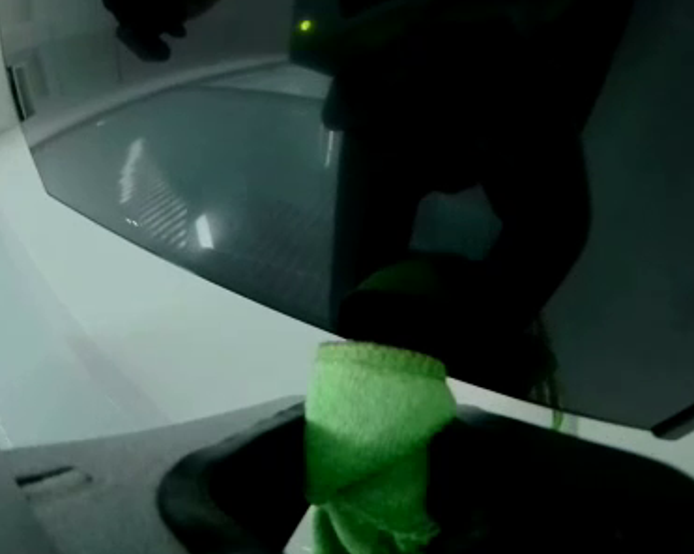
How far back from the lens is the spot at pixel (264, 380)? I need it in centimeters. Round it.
around 30 centimeters
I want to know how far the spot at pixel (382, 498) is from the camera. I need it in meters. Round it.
around 0.08 meters
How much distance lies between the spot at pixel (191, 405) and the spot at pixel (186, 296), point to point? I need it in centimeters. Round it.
around 15 centimeters
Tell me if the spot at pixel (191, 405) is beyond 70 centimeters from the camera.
nope
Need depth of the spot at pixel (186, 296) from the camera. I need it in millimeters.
around 366 millimeters
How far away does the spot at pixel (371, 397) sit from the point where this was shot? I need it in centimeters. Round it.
around 8 centimeters
